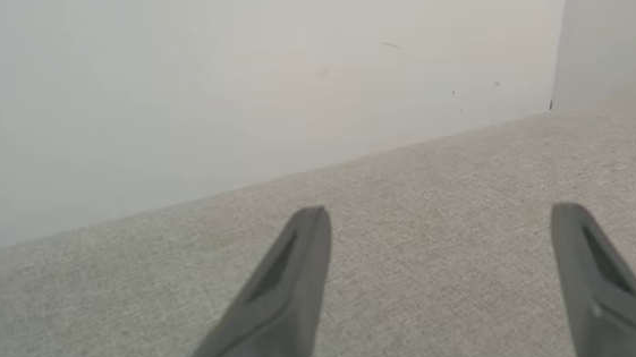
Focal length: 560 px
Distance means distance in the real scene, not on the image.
The point at (400, 11) and the point at (74, 73) sit about 28 centimetres from each other.
Along the camera's viewing axis, the point at (400, 11) is 54 centimetres out.
As for the point at (8, 24) and the point at (400, 16), the farther away is the point at (400, 16).
Looking at the point at (366, 124) and the point at (74, 73), what sits nearer the lens is the point at (74, 73).
The point at (376, 23) is at a depth of 53 centimetres.
distance from the point at (8, 24) to the point at (400, 16) is roughly 32 centimetres
The distance separating the point at (376, 23) and the point at (405, 44) is roughly 4 centimetres.
